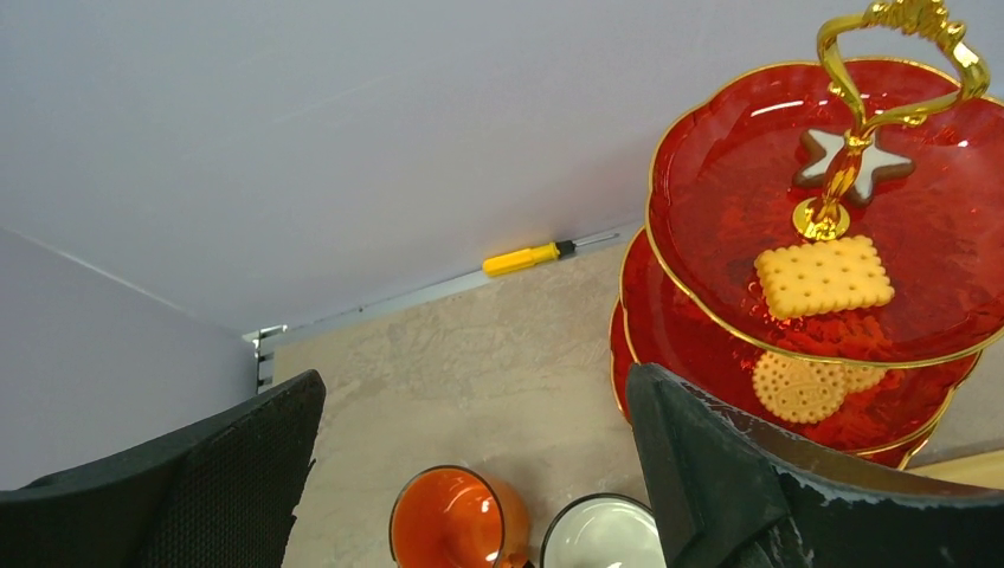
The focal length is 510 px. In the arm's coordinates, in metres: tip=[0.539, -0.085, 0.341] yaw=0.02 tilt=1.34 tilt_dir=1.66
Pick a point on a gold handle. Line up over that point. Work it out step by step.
Gold handle: pixel (810, 215)
Spot straight below the gripper: (608, 496)
Error right in the picture ≈ 0.127 m
Error up in the picture ≈ 0.090 m
Picture right, in the arm's axes = (cos(yaw), sin(yaw)) = (cos(0.02), sin(0.02)) = (1.000, 0.020)
Picture up, in the arm's axes = (-sin(yaw), cos(yaw)) = (-0.020, 1.000)
Move = error right × picture right + error up × picture up = 0.127 × (1.000, 0.020) + 0.090 × (-0.020, 1.000) = (0.125, 0.093) m
New position = tip + move = (0.539, -0.085) + (0.125, 0.093) = (0.664, 0.008) m
Distance to move = √(0.125² + 0.093²) = 0.156 m
Lined up before the move (within 0.02 m)? 0.156 ≥ 0.02, so no
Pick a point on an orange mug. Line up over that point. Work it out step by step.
Orange mug: pixel (458, 515)
Spot straight below the gripper: (608, 496)
Error right in the picture ≈ -0.128 m
Error up in the picture ≈ -0.012 m
Picture right, in the arm's axes = (cos(yaw), sin(yaw)) = (cos(0.02), sin(0.02)) = (1.000, 0.020)
Picture up, in the arm's axes = (-sin(yaw), cos(yaw)) = (-0.020, 1.000)
Move = error right × picture right + error up × picture up = -0.128 × (1.000, 0.020) + (-0.012) × (-0.020, 1.000) = (-0.128, -0.015) m
New position = tip + move = (0.539, -0.085) + (-0.128, -0.015) = (0.411, -0.100) m
Distance to move = √((-0.128)² + (-0.015)²) = 0.129 m
Lined up before the move (within 0.02 m)? 0.129 ≥ 0.02, so no
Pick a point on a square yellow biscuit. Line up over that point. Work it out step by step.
Square yellow biscuit: pixel (824, 277)
Spot straight below the gripper: (608, 496)
Error right in the picture ≈ 0.123 m
Error up in the picture ≈ 0.057 m
Picture right, in the arm's axes = (cos(yaw), sin(yaw)) = (cos(0.02), sin(0.02)) = (1.000, 0.020)
Picture up, in the arm's axes = (-sin(yaw), cos(yaw)) = (-0.020, 1.000)
Move = error right × picture right + error up × picture up = 0.123 × (1.000, 0.020) + 0.057 × (-0.020, 1.000) = (0.122, 0.059) m
New position = tip + move = (0.539, -0.085) + (0.122, 0.059) = (0.661, -0.026) m
Distance to move = √(0.122² + 0.059²) = 0.136 m
Lined up before the move (within 0.02 m)? 0.136 ≥ 0.02, so no
